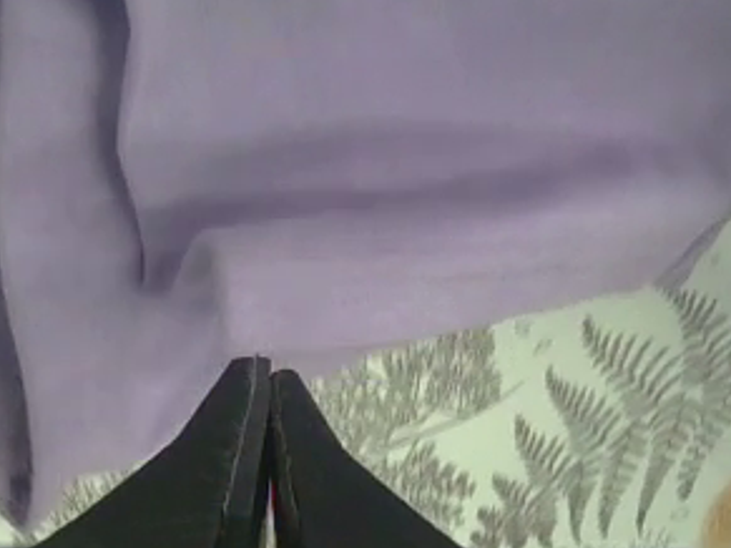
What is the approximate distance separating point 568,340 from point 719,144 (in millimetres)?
73

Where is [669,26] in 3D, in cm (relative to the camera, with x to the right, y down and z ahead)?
(8.3, -6.8, 27.7)

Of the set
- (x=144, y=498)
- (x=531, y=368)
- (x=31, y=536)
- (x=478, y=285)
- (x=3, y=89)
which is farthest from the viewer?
(x=531, y=368)

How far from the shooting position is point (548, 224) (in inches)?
10.73

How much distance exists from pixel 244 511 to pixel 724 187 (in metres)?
0.242

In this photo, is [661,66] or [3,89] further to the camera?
[661,66]

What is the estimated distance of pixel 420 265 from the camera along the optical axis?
0.256m

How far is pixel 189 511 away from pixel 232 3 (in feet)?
0.452

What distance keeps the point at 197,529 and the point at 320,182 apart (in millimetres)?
156

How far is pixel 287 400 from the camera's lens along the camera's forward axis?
12.4 cm

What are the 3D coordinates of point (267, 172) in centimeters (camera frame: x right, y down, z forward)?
(-2.3, -2.3, 22.4)

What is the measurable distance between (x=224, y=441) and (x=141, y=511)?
2.0cm

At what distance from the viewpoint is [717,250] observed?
1.110 ft

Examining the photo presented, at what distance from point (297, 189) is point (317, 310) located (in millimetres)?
31

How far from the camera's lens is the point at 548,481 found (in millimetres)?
334

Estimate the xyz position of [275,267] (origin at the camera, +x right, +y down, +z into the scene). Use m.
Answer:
(-0.022, -0.001, 0.231)

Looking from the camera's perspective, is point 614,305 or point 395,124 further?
point 614,305

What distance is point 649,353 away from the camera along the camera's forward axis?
1.110 ft

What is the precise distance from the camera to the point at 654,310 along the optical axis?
1.089 ft

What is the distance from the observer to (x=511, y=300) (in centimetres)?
28.0

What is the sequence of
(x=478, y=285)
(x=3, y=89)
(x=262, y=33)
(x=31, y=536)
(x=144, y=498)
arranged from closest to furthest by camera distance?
1. (x=144, y=498)
2. (x=3, y=89)
3. (x=262, y=33)
4. (x=31, y=536)
5. (x=478, y=285)

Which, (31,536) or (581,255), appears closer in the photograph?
(31,536)

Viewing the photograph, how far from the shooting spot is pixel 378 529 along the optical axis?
85 millimetres
